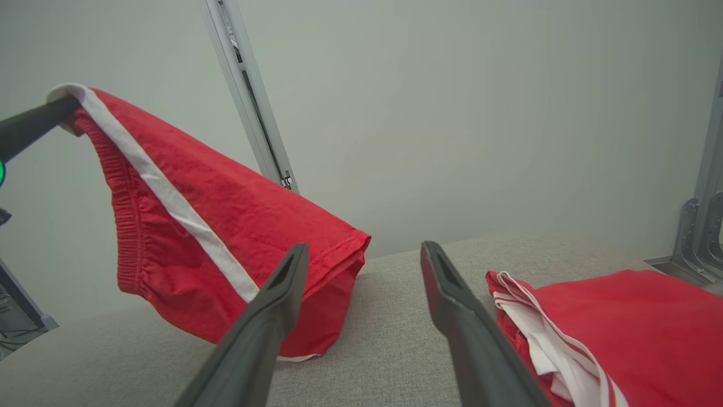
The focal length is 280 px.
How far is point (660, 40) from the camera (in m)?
0.558
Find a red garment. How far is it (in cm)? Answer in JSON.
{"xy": [212, 222], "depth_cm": 23.4}
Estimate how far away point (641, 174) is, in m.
0.655
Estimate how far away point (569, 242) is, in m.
0.380
